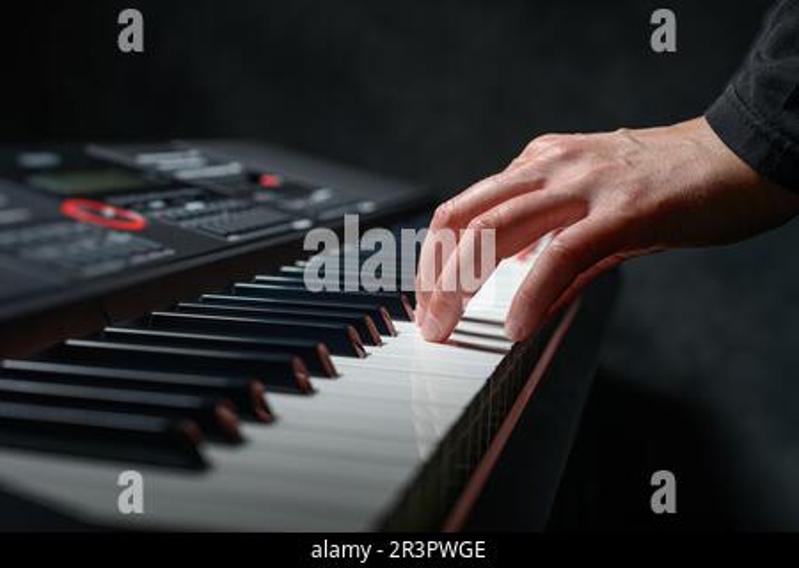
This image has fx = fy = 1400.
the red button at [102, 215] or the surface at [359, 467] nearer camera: surface at [359, 467]
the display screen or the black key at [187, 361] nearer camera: black key
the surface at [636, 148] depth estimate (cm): 52.5
